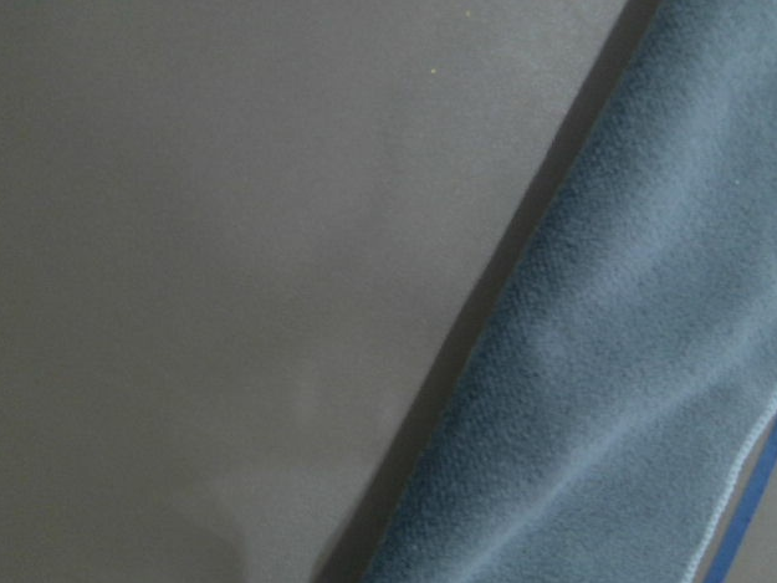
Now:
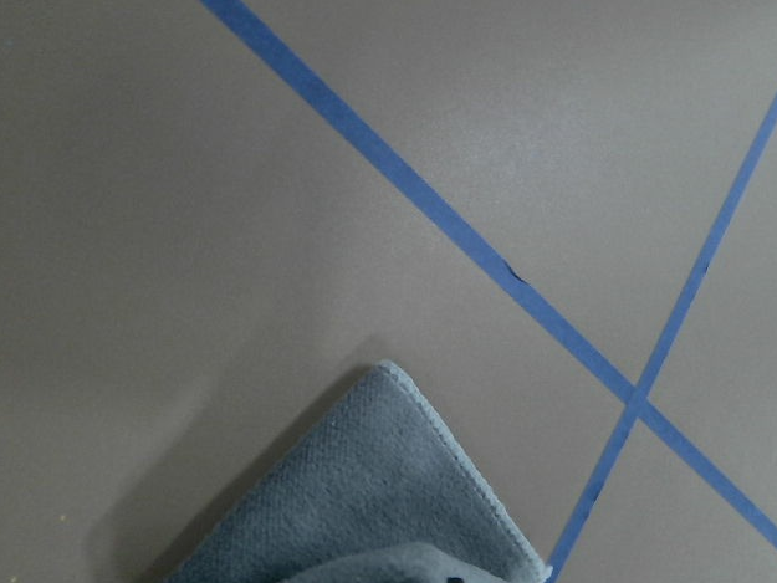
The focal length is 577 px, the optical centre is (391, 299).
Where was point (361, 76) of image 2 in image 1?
out of view
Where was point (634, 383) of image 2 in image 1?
out of view
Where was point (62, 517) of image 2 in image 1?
[463, 19]
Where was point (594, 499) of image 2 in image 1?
out of view
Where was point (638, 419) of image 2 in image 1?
out of view
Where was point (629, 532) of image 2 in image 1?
out of view
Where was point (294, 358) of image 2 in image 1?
out of view
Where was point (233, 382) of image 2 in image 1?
out of view
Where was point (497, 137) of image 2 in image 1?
out of view
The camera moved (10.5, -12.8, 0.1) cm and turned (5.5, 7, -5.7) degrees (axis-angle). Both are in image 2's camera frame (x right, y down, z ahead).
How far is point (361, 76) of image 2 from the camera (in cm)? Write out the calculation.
Match in image 1: out of view, so can't triangulate
Depth by eye ≈ 21.4 cm
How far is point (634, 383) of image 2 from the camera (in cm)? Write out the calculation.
Match in image 1: out of view, so can't triangulate
Depth by eye ≈ 28.0 cm
